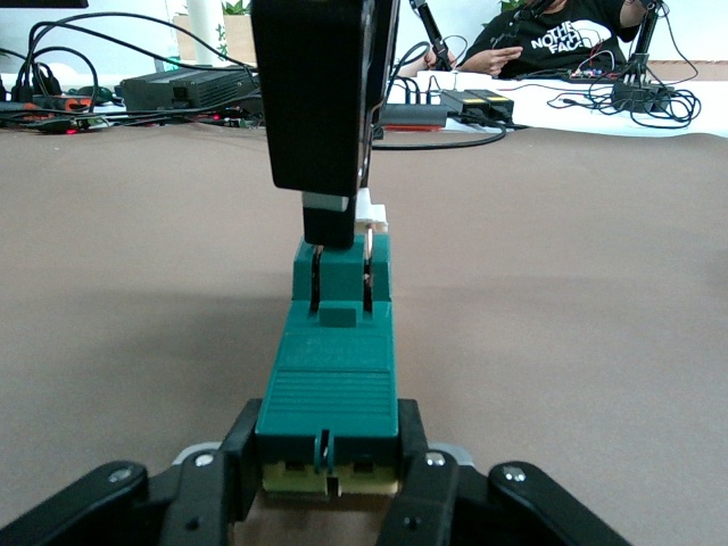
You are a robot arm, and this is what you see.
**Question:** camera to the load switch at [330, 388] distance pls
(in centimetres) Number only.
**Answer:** 14.2

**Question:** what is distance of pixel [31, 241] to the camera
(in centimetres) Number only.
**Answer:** 30.5

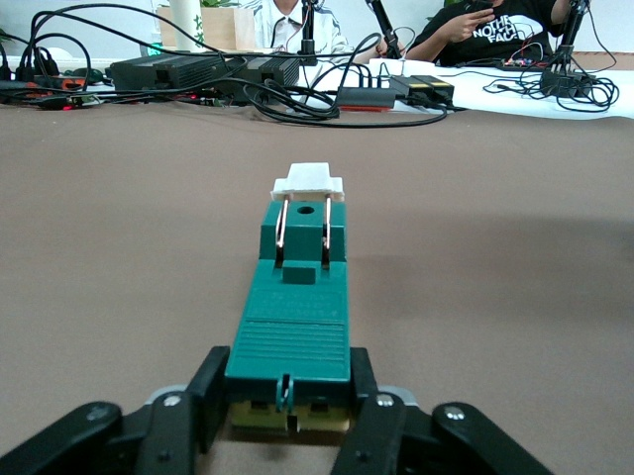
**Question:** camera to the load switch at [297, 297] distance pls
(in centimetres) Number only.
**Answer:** 16.1

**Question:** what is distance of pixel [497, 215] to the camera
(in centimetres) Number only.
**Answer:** 29.5

